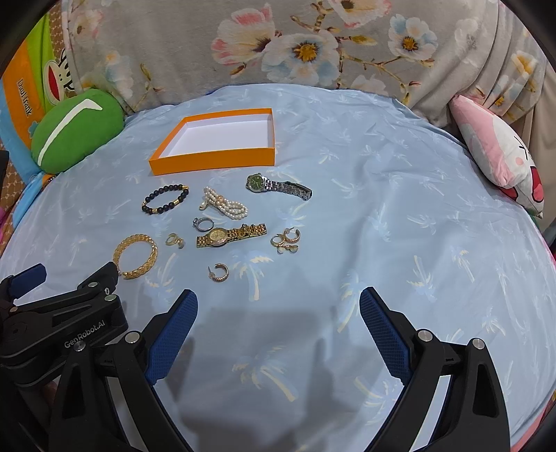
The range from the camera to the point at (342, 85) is 52.7 centimeters.
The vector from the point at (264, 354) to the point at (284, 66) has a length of 65.8 centimeters.
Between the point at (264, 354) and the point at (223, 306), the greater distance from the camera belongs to the point at (223, 306).
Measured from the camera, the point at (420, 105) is 49.1 centimeters away.
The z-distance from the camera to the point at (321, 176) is 30.5 centimeters.
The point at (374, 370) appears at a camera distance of 13.3 centimeters.
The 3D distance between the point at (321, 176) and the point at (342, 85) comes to 45.3 centimeters.
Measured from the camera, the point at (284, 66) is 47.7 centimeters away.
